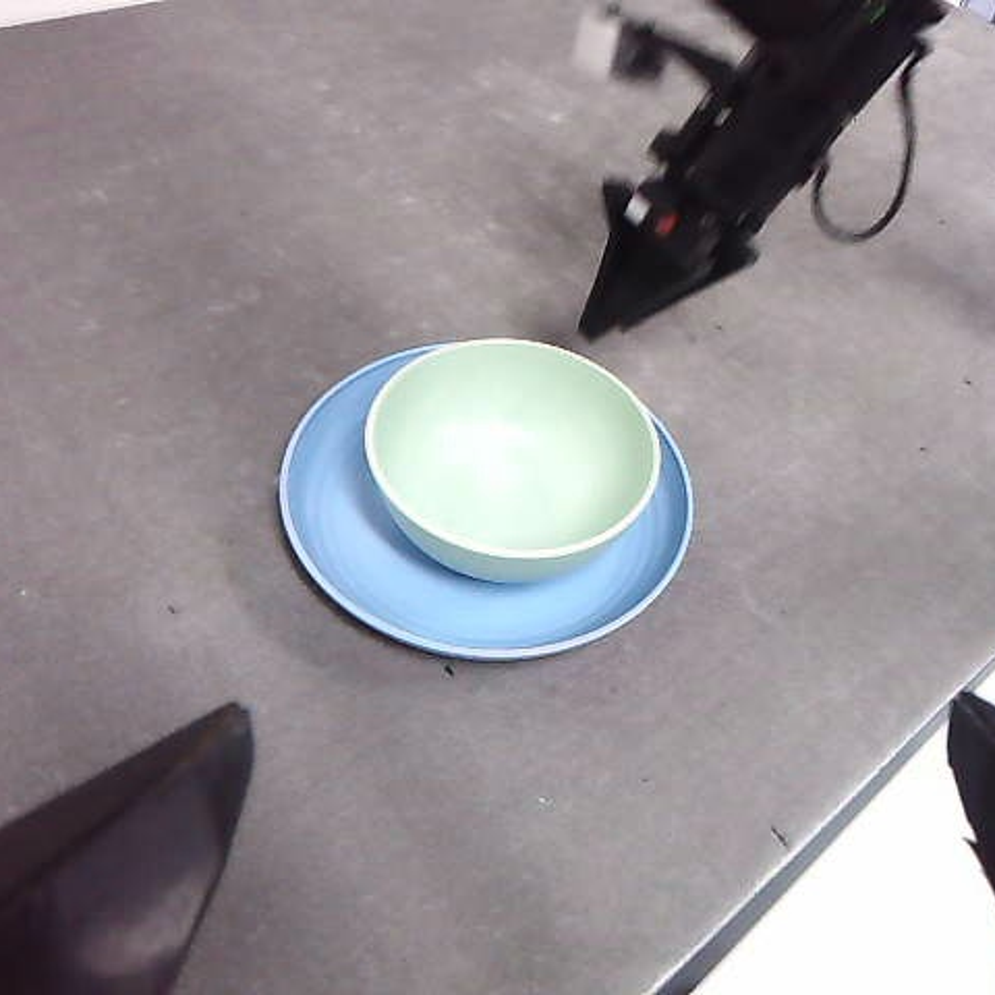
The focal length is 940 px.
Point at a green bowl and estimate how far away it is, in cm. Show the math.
Location: (513, 455)
Opposite edges: (392, 515), (633, 394)
Apparent span = √((633 - 392)² + (515 - 394)²) = 270 px
True span ≈ 13.5 cm
Depth = focal length · true span / apparent span = 940 · 13.5 / 270 = 47.0 cm
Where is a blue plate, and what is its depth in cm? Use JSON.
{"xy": [347, 539], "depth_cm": 44.3}
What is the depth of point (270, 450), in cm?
48.4
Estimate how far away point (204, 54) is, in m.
0.717
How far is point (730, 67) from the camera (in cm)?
45.4
